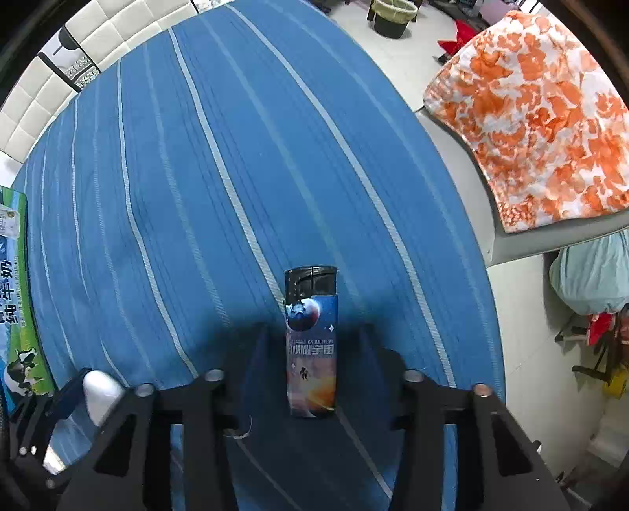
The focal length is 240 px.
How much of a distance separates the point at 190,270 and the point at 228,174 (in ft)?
0.19

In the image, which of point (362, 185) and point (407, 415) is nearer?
point (407, 415)

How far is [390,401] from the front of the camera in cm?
6.7

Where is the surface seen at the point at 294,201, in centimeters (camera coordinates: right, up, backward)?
(-0.9, 3.4, -12.4)

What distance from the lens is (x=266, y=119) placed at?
0.411ft

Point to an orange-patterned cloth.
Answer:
(531, 118)

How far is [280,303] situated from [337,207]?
0.188ft

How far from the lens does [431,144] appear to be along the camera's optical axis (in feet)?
0.41

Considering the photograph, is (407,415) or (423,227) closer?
(407,415)

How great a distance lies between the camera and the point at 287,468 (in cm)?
11.8

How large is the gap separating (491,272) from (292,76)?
1.692 feet

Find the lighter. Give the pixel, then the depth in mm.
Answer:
(311, 346), 112 mm

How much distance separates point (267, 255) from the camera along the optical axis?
123mm

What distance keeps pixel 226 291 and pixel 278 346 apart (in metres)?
0.04

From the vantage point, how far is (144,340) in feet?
0.40

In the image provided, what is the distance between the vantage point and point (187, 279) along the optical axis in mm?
123

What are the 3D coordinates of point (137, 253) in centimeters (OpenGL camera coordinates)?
(-10.9, 0.9, -12.3)

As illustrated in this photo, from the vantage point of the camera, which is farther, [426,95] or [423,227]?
[426,95]

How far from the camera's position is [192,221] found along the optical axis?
0.12 metres
